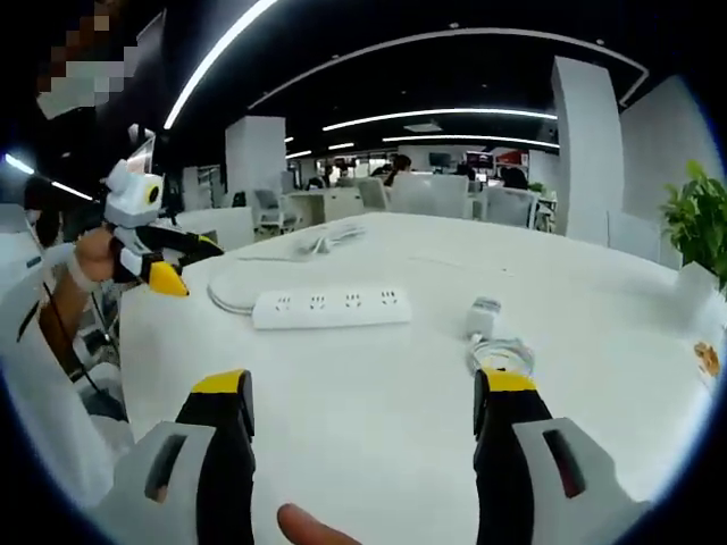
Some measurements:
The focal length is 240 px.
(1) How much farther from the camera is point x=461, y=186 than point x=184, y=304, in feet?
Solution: 2.5 ft
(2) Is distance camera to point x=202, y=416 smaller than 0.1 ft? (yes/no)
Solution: no
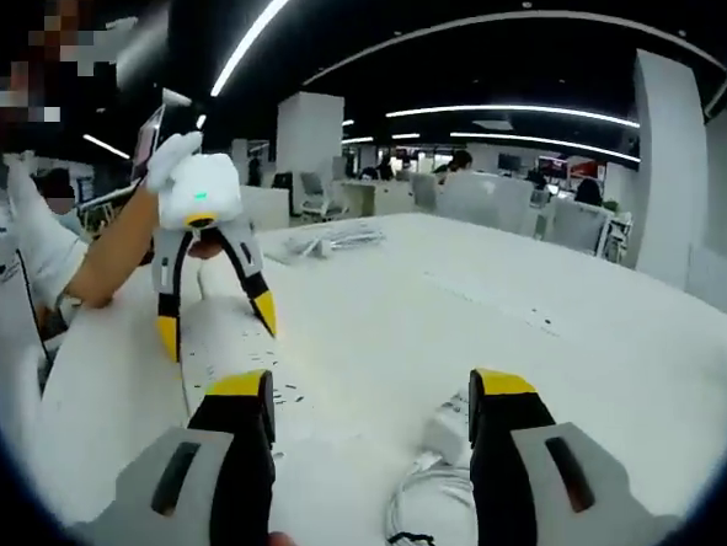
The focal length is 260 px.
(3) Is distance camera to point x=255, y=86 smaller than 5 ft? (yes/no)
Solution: no
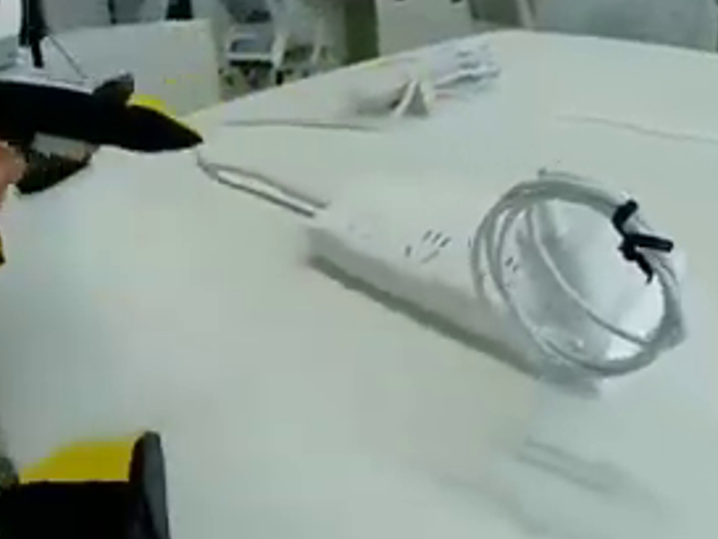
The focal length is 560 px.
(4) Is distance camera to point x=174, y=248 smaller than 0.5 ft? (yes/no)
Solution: no
